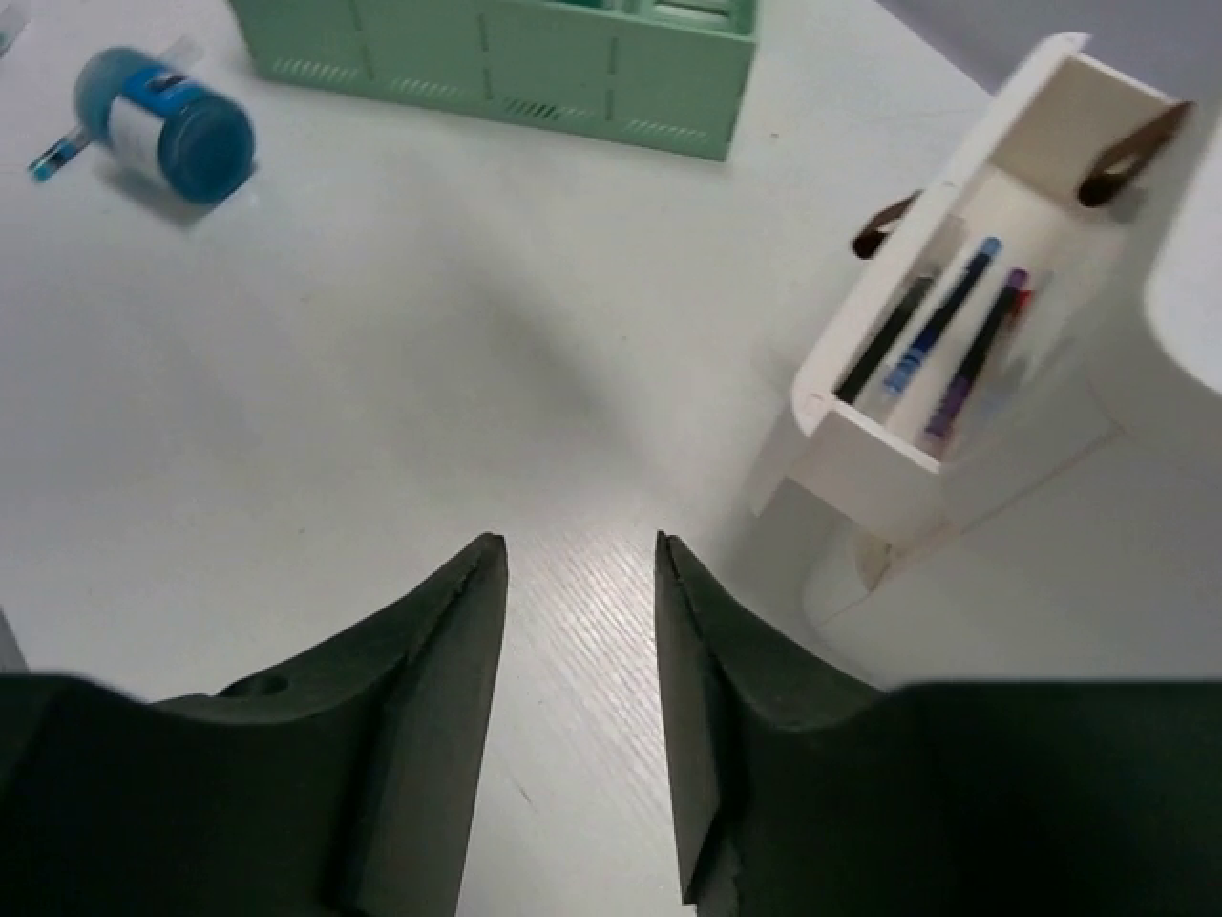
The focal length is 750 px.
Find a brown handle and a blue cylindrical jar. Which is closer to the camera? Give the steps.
Brown handle: pixel (1131, 153), depth ≈ 24.7 cm
Blue cylindrical jar: pixel (163, 123), depth ≈ 40.5 cm
Compare the depths: 24.7 < 40.5
Closer to the camera: brown handle
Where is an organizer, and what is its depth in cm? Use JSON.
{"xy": [631, 71], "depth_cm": 45.5}
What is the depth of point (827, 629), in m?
0.362
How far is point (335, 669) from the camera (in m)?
0.082
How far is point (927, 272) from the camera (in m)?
0.356
